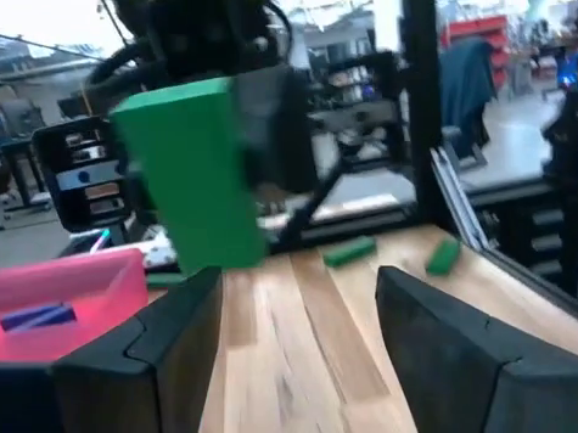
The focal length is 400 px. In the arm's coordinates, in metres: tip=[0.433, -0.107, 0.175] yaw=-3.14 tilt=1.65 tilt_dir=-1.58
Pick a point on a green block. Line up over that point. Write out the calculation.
Green block: pixel (344, 254)
Going straight down, the gripper lands: below the picture
Error right in the picture ~ 0.064 m
Error up in the picture ~ 0.391 m
Picture right, in the arm's axes = (cos(yaw), sin(yaw)) = (cos(-3.14), sin(-3.14)) = (-1.000, -0.002)
Picture up, in the arm's axes = (-sin(yaw), cos(yaw)) = (0.002, -1.000)
Move = error right * picture right + error up * picture up = 0.064 * (-1.000, -0.002) + 0.391 * (0.002, -1.000) = (-0.063, -0.391) m
Goal = tip + move = (0.433, -0.107) + (-0.063, -0.391) = (0.370, -0.498) m
Distance to move = sqrt((-0.063)**2 + (-0.391)**2) = 0.396 m
Lined up before the move (within 0.02 m)? 0.396 >= 0.02, so no
